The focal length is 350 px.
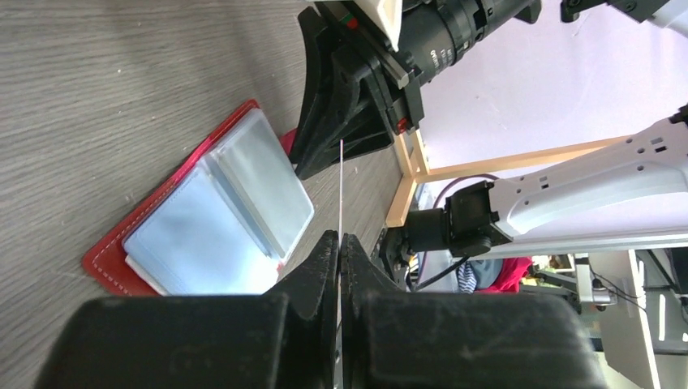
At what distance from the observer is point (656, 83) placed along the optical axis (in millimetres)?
600

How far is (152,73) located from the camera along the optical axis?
0.616 ft

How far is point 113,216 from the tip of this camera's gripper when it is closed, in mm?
103

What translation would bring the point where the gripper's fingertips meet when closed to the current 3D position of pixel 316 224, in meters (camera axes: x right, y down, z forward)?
(-0.022, 0.008, 0.172)

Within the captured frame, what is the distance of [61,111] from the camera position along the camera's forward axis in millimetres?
145

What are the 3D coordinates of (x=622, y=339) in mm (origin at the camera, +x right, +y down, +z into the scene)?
(716, 366, 890)

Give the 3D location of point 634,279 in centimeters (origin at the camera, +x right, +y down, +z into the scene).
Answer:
(68.6, 19.6, 81.7)

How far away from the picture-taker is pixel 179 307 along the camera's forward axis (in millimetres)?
33

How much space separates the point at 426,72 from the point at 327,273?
0.16 metres

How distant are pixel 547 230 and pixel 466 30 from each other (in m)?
0.72

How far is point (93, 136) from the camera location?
0.16 m

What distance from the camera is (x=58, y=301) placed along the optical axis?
13.5 cm

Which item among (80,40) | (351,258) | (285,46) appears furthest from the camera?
(285,46)

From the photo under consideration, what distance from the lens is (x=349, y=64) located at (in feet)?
0.60

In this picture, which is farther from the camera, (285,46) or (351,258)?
(285,46)

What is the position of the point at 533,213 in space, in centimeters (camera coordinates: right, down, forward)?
(22.3, 2.0, 41.1)

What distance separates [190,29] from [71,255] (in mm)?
150

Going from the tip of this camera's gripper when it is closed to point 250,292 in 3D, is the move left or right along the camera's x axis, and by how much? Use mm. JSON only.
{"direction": "left", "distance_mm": 55}

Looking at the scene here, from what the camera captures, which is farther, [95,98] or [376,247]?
[376,247]

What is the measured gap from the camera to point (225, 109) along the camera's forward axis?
0.23 metres

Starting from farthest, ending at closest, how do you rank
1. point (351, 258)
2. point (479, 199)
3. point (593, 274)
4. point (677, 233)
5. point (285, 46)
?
point (593, 274)
point (677, 233)
point (479, 199)
point (285, 46)
point (351, 258)

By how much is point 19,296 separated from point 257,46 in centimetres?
22.3

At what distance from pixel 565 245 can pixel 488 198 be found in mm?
446

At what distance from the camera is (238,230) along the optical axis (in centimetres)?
21.5

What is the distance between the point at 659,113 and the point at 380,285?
0.79 m

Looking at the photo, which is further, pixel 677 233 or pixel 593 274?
pixel 593 274

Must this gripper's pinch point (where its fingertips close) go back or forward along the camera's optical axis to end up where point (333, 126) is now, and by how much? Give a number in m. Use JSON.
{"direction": "forward", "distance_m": 0.078}
